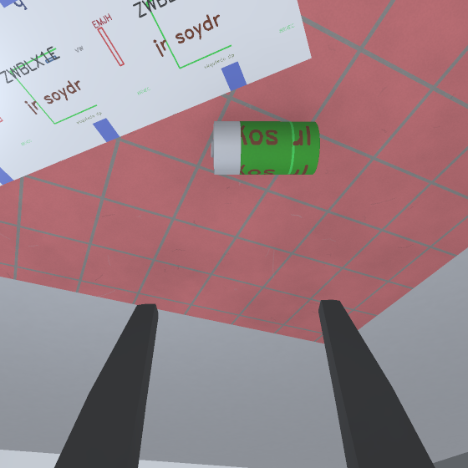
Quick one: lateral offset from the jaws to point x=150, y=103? 4.1 centimetres left or so.
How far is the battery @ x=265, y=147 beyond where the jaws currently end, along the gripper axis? It's 7.5 centimetres.
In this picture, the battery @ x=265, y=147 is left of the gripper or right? Right!
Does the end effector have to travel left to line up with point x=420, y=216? No.
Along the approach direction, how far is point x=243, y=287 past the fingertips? Estimated 10.0 centimetres.
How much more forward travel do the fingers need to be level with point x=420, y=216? Point x=420, y=216: 10.2 centimetres.
